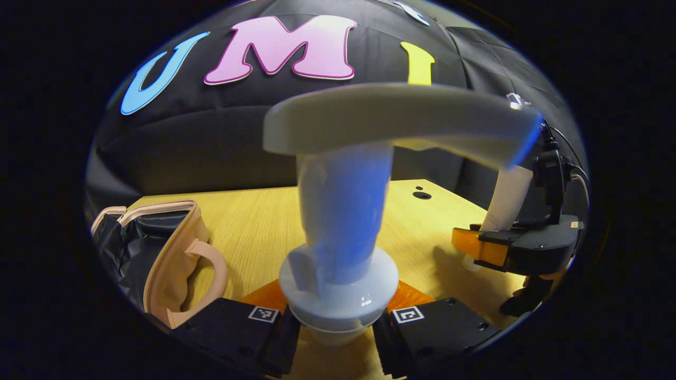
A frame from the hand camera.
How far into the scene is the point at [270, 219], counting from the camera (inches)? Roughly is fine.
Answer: 12 inches.
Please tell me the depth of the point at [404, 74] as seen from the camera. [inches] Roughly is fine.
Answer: 13 inches.
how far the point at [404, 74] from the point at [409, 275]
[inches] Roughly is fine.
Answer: 20 inches.
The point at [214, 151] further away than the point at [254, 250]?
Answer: Yes.
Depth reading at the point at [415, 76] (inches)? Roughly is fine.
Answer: 14 inches.
